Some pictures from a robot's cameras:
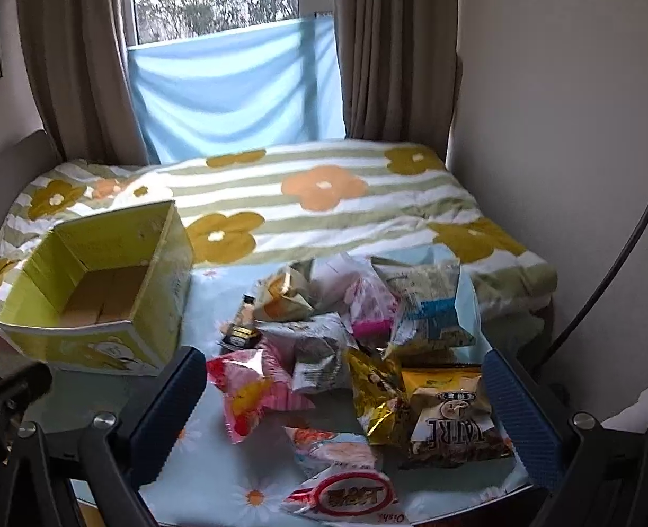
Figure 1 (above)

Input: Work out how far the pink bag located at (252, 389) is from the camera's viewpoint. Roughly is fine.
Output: The pink bag located at (252, 389) sits about 294 millimetres away.
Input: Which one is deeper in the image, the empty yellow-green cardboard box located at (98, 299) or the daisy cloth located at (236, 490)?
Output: The empty yellow-green cardboard box is further.
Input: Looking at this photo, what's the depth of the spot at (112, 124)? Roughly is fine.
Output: Somewhere near 1233 millimetres.
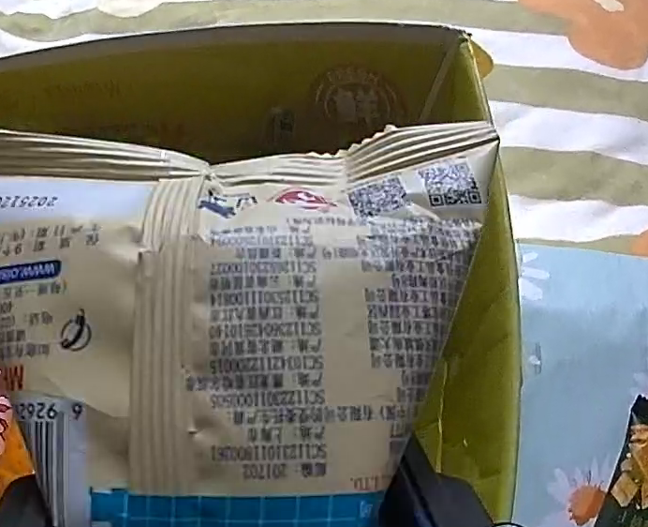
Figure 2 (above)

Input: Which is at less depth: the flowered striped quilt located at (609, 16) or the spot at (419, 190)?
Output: The spot at (419, 190) sits closer.
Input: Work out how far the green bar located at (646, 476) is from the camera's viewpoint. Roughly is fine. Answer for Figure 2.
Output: Approximately 218 millimetres.
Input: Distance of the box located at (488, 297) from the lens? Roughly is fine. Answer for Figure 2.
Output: Approximately 164 millimetres.
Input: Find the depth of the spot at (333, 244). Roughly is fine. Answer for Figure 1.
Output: That's 812 millimetres.
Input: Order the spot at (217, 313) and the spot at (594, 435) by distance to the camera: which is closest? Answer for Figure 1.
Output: The spot at (594, 435), it seems.
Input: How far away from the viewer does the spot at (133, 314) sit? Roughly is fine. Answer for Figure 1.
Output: 299 millimetres.
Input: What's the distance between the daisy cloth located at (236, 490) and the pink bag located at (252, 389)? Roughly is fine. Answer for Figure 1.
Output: Close to 115 millimetres.
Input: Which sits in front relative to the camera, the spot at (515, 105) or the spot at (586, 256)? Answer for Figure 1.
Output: Pretty sure it's the spot at (586, 256).
